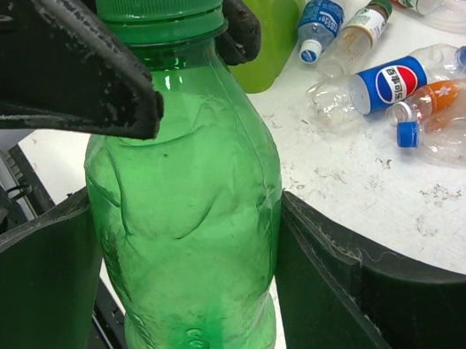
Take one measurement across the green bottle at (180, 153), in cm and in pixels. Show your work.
Real span ≈ 5.3 cm
Opposite edges: (86, 153), (277, 153)
Apparent span = 277 − 86 = 191 px
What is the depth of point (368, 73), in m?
0.491
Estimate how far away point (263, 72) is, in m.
0.593
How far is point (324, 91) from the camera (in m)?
0.496
